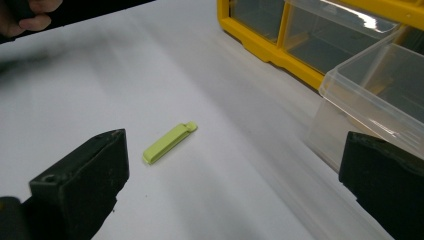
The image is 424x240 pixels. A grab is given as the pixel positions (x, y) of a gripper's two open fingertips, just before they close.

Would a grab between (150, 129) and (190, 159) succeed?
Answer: Yes

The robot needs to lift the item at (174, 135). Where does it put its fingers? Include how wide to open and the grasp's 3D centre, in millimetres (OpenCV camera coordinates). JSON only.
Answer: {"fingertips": [[161, 132], [182, 150]], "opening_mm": 36, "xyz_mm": [-44, 23, 239]}

